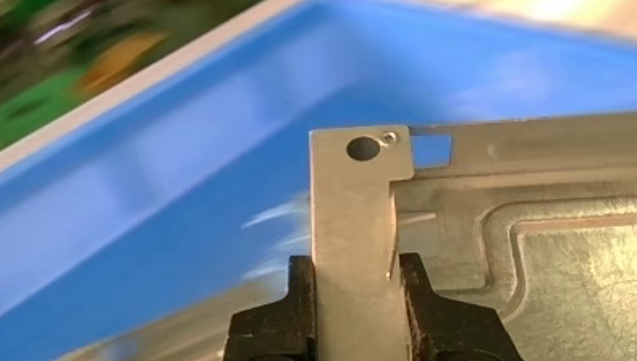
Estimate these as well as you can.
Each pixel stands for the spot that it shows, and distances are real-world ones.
point-to-point distance the point at x=167, y=135–the point at x=495, y=235:
30.3 centimeters.
the embossed plate at x=623, y=306 depth estimate:
17.0 centimeters.
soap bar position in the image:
No soap bar in view.
